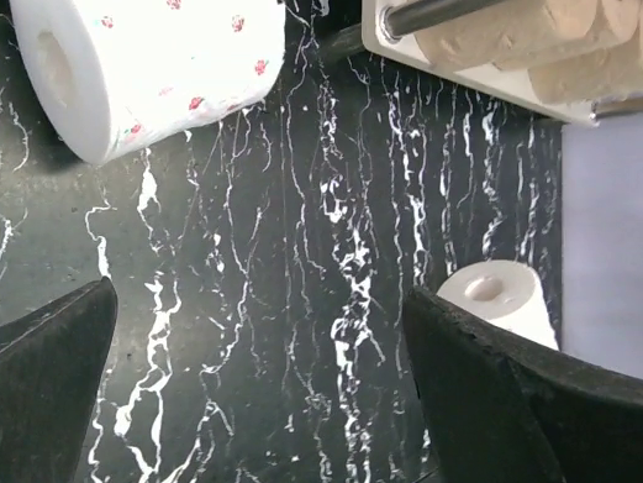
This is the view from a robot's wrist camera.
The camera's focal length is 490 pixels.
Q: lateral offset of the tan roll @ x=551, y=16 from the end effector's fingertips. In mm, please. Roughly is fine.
Best guess: 210 mm to the right.
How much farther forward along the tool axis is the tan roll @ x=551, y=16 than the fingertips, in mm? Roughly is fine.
It's 263 mm.
